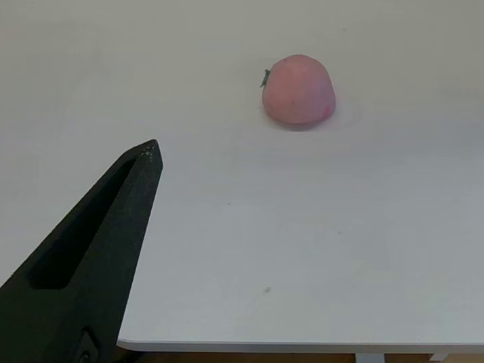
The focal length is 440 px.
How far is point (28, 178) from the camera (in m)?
0.38
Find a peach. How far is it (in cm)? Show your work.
Position in the image: (299, 89)
Edge pixels: (284, 58), (309, 128)
Size in pixels = sqrt((309 - 284)**2 + (128 - 58)**2) = 74 px
Actual size ~ 6.8 cm
Distance = focal length * actual size / size in pixels = 440 * 6.8 / 74 = 40.4 cm
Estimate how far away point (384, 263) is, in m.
0.32
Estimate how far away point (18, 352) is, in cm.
6.4
